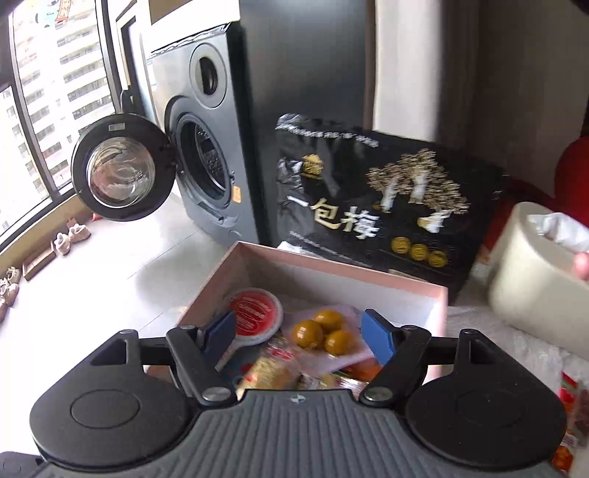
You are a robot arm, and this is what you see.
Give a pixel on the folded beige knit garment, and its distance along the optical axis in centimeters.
No folded beige knit garment in this image
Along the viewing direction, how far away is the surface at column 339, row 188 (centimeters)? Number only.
28.2
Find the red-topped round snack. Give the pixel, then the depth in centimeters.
column 256, row 313, 24.2 centimetres
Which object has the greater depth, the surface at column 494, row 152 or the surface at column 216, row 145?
surface at column 216, row 145
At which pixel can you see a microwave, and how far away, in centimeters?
No microwave in this image
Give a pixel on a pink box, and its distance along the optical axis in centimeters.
column 440, row 294, 20.3 centimetres
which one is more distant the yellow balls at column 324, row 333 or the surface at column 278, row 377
yellow balls at column 324, row 333
